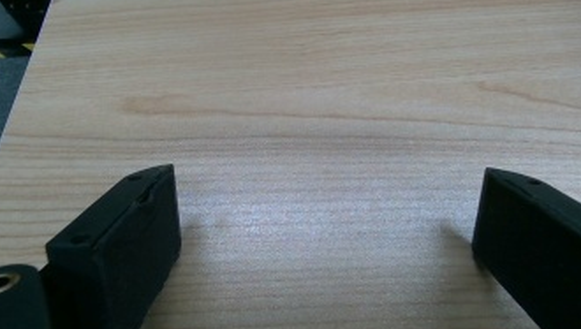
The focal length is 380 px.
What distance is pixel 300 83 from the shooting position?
0.431 ft

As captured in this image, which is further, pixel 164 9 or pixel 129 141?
pixel 164 9

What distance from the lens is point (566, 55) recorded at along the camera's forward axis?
5.44 inches

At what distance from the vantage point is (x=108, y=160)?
118mm

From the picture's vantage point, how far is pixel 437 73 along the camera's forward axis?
0.13 m

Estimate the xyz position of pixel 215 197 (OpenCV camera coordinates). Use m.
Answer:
(-0.022, 0.010, 0.112)

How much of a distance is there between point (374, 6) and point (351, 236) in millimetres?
95

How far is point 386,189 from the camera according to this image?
11.3 centimetres

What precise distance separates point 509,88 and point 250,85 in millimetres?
89

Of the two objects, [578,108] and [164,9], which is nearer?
[578,108]

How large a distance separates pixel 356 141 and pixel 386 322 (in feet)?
0.17

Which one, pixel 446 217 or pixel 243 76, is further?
pixel 243 76

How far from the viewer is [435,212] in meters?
0.11

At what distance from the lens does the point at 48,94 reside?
0.13 meters

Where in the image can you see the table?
[338, 88]

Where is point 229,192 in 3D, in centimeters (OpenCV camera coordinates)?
(-1.8, 0.8, 11.2)

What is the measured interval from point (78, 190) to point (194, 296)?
0.05 m

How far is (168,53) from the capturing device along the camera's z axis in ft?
0.46
